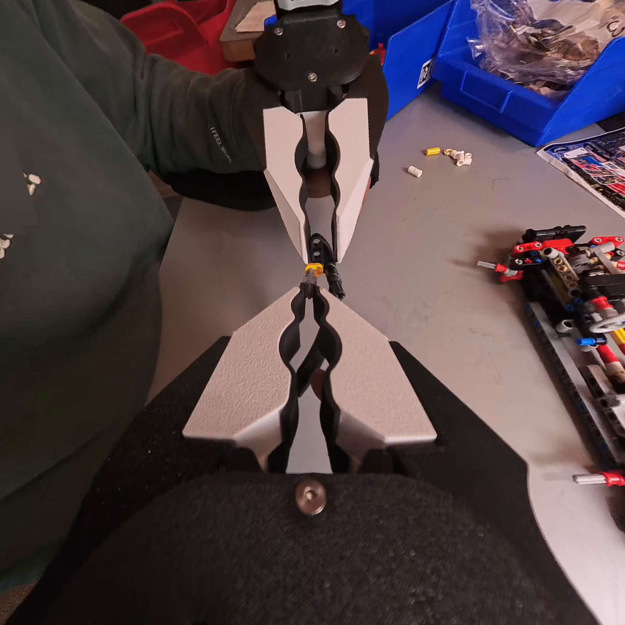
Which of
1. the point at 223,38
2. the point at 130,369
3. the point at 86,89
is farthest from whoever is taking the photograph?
the point at 223,38

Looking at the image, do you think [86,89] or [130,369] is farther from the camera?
[86,89]

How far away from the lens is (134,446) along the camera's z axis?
6.1 cm

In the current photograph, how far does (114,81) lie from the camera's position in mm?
259

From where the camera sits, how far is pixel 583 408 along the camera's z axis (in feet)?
0.581

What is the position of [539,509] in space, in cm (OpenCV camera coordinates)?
(13.8, 12.0, 16.0)

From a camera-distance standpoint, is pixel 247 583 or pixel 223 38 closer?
pixel 247 583

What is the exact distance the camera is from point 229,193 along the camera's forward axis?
0.325 m

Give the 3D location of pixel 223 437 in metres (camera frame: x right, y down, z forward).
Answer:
(-0.022, 0.030, 0.063)

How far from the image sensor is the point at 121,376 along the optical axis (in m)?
0.208

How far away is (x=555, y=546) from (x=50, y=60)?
0.471m

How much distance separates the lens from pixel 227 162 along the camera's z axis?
0.307m

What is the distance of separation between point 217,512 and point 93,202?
0.869 feet

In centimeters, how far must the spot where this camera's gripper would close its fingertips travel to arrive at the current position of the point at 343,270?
12.1

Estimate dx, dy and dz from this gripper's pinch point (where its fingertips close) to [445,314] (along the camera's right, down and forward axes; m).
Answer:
(0.117, 0.017, 0.078)

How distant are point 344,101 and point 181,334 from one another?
22.4 centimetres

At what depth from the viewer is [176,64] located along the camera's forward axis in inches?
11.44

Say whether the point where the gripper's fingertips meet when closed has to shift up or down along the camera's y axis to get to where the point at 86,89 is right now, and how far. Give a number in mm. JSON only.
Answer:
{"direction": "up", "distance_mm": 193}

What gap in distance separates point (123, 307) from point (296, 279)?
0.158 meters

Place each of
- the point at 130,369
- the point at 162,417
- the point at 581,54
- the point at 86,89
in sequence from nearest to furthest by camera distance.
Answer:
the point at 162,417 < the point at 130,369 < the point at 86,89 < the point at 581,54

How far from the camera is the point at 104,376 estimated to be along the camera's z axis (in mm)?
198

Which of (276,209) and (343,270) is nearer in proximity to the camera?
(343,270)

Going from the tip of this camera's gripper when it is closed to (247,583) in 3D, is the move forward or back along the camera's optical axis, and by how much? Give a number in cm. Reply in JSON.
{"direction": "back", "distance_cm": 11.3}

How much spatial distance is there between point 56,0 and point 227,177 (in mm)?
176

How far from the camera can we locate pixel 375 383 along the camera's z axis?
0.255ft

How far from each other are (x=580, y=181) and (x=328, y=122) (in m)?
0.321

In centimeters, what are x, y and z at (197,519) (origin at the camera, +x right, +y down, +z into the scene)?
(-2.0, 3.6, 4.6)
